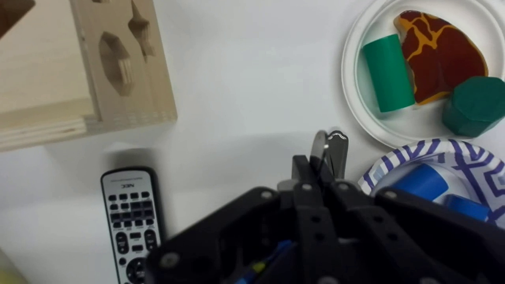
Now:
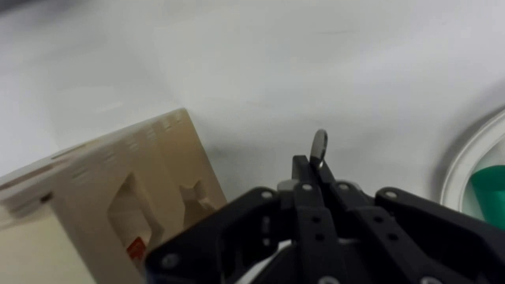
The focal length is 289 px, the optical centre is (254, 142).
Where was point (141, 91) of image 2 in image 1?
out of view
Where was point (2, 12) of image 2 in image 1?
out of view
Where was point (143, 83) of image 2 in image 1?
out of view
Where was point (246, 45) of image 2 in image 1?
out of view
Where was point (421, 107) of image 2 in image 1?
out of view
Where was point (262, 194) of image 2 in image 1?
on the gripper
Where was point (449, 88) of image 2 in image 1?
out of view
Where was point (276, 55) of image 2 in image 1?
out of view
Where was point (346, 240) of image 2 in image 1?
on the gripper
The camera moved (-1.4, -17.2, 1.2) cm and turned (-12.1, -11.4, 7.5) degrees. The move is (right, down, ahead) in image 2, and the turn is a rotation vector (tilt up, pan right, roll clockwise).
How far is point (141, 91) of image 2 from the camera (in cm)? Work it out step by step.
In image 1: out of view, so can't triangulate
Estimated depth ≈ 23.1 cm
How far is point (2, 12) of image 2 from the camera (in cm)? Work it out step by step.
In image 1: out of view, so can't triangulate
Estimated depth ≈ 23.1 cm
